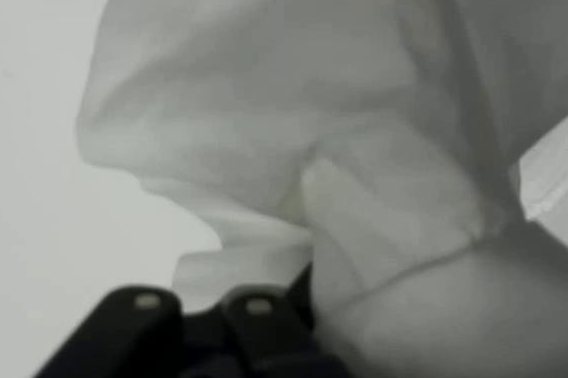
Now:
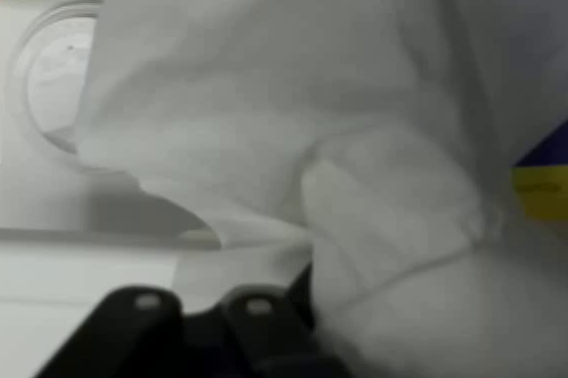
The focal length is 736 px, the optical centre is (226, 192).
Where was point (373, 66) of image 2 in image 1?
moved
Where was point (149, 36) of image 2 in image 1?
moved
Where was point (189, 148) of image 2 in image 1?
moved
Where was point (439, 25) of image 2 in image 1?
moved
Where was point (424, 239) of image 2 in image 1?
moved
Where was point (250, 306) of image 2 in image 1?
on the gripper
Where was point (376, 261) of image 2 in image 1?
moved
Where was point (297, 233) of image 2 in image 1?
moved
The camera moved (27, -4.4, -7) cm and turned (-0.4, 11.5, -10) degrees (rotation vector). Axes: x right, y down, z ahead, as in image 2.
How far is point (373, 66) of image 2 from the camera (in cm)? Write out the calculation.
Match in image 1: it moved, so can't triangulate
Estimated depth ≈ 14.0 cm
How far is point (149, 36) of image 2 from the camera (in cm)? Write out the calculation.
Match in image 1: it moved, so can't triangulate
Estimated depth ≈ 15.7 cm
